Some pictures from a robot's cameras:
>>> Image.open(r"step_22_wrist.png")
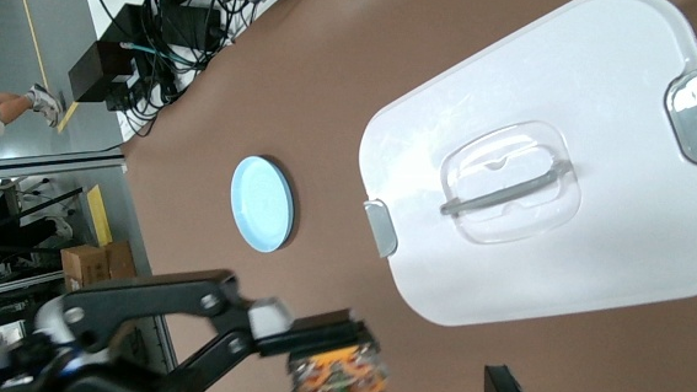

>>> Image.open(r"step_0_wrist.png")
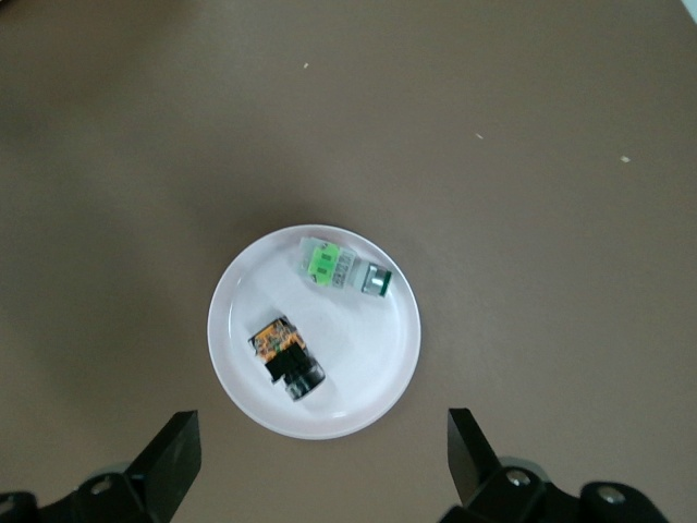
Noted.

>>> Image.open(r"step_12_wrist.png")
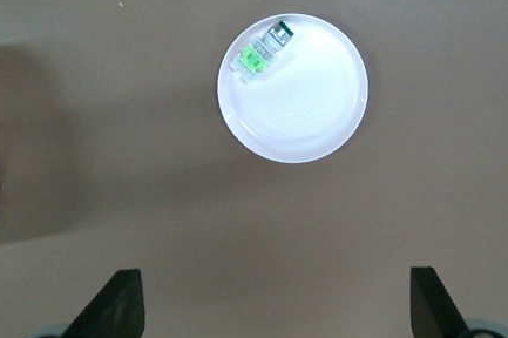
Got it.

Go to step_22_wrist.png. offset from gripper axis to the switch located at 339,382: Left: 7 mm, down: 41 mm
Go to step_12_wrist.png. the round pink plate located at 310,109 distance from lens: 574 mm
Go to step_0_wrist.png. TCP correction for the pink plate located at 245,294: Left: 82 mm, up: 6 mm
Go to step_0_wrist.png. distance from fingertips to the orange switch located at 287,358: 194 mm
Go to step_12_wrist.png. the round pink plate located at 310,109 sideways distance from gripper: Right: 19 mm
